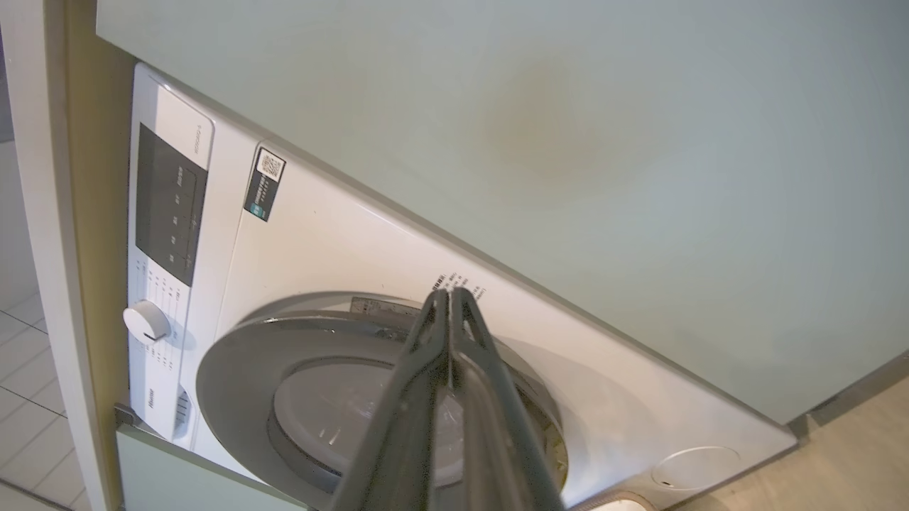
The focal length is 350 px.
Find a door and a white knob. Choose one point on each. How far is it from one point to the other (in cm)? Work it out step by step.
Door: pixel (241, 368), depth ~ 40.5 cm
White knob: pixel (145, 323), depth ~ 39.9 cm
Difference in the image plane ~ 12.7 cm
Depth difference = 40.5 - 39.9 = 0.6 cm
Straight-line distance = sqrt(difference in the image plane**2 + depth difference**2) = sqrt(12.7**2 + 0.6**2) = 12.7 cm
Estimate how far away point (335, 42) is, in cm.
23.5
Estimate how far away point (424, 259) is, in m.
0.316
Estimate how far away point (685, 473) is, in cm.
44.6
